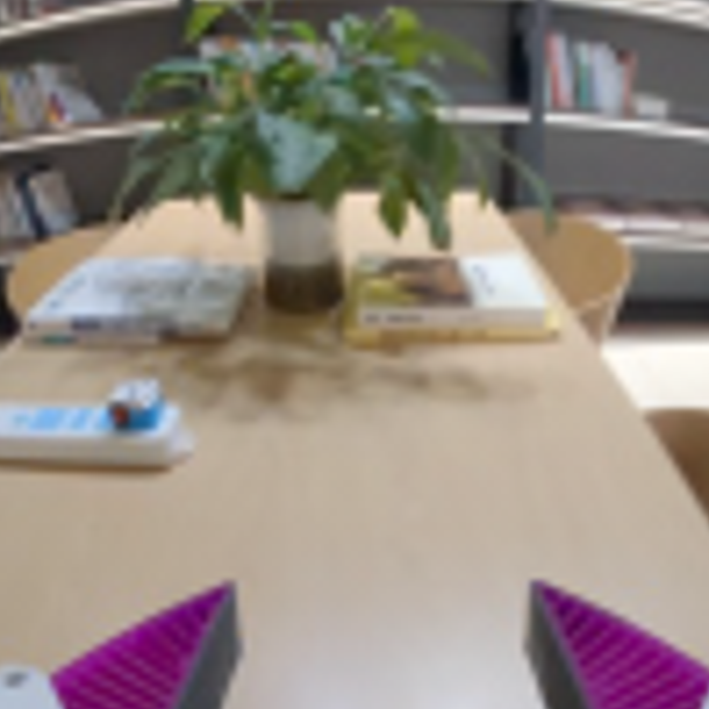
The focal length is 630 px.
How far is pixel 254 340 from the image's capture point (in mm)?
682

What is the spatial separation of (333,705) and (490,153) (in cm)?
218.7

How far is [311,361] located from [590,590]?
1.197 ft

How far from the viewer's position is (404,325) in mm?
658

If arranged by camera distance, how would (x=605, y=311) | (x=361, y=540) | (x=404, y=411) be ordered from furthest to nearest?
(x=605, y=311) → (x=404, y=411) → (x=361, y=540)

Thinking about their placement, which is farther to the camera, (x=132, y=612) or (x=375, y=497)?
(x=375, y=497)

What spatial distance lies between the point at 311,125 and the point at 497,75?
181.3 cm

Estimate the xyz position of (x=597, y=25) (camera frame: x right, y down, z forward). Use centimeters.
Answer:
(87.7, -120.0, 192.9)

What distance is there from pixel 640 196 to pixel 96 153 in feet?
7.060

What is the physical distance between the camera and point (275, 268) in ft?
2.375

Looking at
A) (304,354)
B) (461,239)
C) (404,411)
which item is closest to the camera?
(404,411)

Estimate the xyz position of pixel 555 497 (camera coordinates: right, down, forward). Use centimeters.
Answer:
(15.1, 10.9, 44.9)

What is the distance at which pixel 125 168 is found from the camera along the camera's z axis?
2231 mm

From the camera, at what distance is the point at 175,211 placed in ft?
3.798

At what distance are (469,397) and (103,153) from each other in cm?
211.0

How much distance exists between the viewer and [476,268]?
74.2 cm

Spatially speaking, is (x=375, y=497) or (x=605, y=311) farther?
(x=605, y=311)

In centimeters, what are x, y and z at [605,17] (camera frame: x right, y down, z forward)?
(90.5, -122.9, 191.5)

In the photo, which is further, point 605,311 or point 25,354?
point 605,311

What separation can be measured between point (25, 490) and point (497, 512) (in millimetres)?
381

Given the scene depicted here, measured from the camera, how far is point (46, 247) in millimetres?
1059

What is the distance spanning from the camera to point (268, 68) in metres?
0.547

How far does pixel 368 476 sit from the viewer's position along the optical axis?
1.579ft
